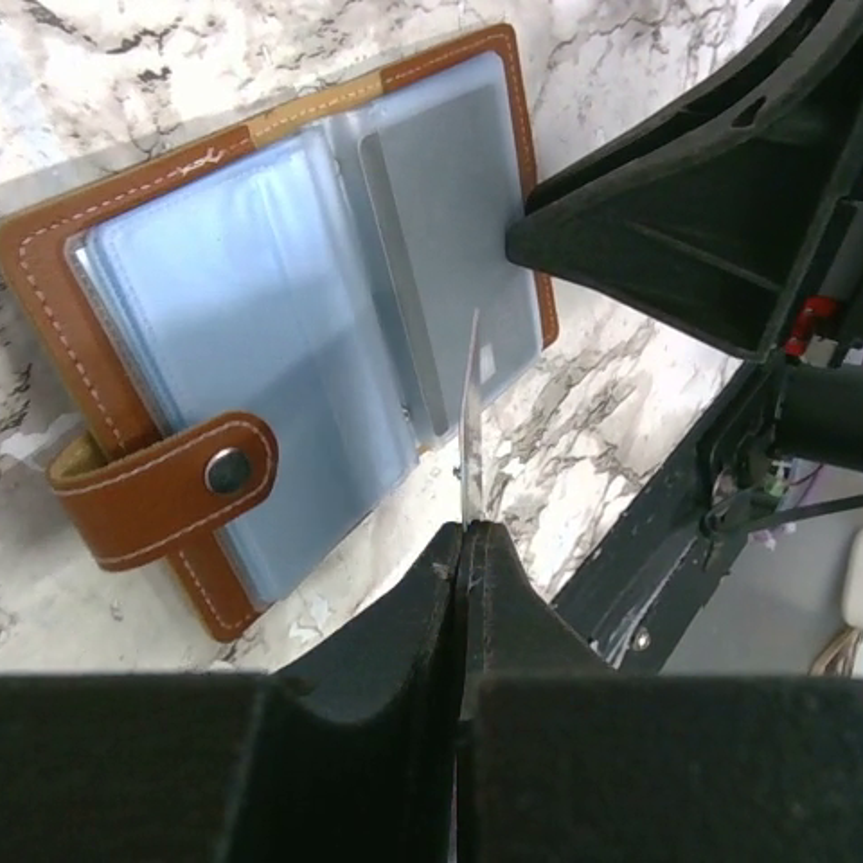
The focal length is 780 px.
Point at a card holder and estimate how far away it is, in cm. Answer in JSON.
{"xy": [252, 283], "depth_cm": 16.7}
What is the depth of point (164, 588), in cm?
18.0
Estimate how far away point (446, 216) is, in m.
0.21
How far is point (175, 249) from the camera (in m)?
0.15
